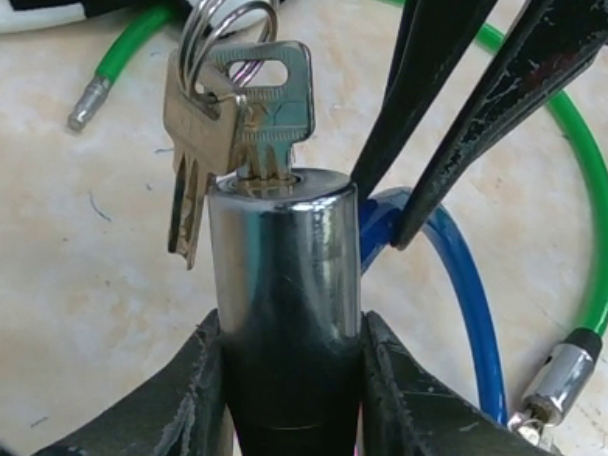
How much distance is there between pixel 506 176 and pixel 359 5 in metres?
0.153

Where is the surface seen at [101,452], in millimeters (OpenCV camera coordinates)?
(-23, 25, 74)

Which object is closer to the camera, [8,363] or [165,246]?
[8,363]

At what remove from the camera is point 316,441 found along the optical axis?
0.369 feet

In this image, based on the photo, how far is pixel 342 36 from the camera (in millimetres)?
435

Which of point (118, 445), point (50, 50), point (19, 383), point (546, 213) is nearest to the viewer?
point (118, 445)

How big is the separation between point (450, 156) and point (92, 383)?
19.2 cm

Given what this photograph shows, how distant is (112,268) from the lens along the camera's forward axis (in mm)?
307

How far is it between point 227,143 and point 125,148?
24.8 centimetres

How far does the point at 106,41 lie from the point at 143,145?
0.239 feet

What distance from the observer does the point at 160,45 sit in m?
0.385

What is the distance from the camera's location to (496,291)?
366 mm

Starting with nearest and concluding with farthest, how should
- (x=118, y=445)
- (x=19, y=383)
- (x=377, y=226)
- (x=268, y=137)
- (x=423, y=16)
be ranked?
1. (x=118, y=445)
2. (x=268, y=137)
3. (x=423, y=16)
4. (x=377, y=226)
5. (x=19, y=383)

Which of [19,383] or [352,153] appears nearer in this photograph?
[19,383]

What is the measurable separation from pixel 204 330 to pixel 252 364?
23 mm

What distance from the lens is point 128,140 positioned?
345 millimetres

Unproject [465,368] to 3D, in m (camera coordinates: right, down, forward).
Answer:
(0.081, 0.070, 0.336)

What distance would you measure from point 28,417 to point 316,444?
0.192 m

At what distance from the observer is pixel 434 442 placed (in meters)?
0.079

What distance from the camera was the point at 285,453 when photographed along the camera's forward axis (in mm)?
113

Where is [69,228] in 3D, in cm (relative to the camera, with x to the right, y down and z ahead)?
(-10.9, 0.0, 31.1)

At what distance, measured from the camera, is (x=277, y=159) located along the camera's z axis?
0.110 meters

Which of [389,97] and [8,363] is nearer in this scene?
[389,97]
